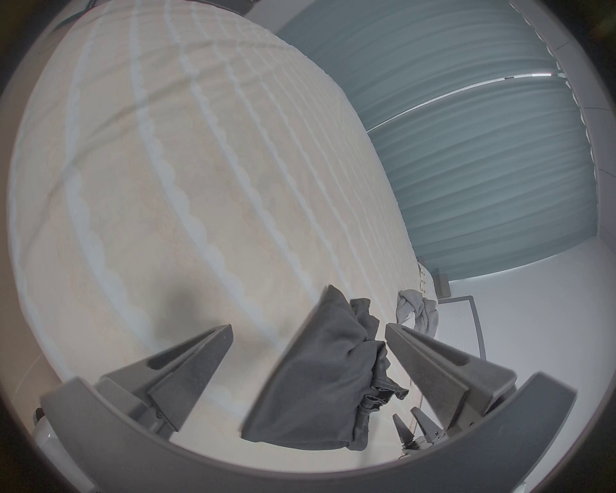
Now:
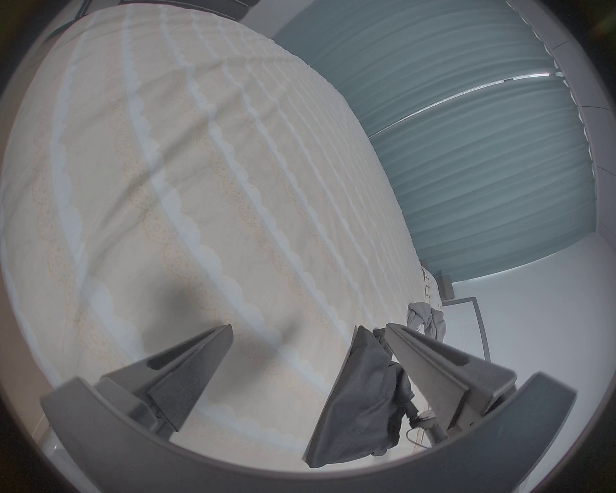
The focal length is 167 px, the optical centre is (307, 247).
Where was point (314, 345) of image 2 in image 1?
[265, 286]
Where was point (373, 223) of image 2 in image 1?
[358, 197]
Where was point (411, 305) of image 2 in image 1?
[402, 292]
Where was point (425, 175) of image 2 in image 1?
[424, 170]
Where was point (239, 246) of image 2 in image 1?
[196, 167]
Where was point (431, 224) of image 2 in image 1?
[428, 220]
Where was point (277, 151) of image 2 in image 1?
[251, 110]
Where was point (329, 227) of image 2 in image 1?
[299, 180]
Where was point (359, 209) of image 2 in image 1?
[341, 179]
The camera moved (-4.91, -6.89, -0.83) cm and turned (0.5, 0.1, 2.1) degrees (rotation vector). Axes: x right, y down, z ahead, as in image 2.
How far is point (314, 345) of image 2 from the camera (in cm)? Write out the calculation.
Match in image 1: (265, 286)
Lens distortion: too large to triangulate
Depth by eye ~ 17.1 cm
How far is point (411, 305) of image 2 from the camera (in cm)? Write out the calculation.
Match in image 1: (402, 292)
Lens distortion: too large to triangulate
Depth by eye ~ 55.6 cm
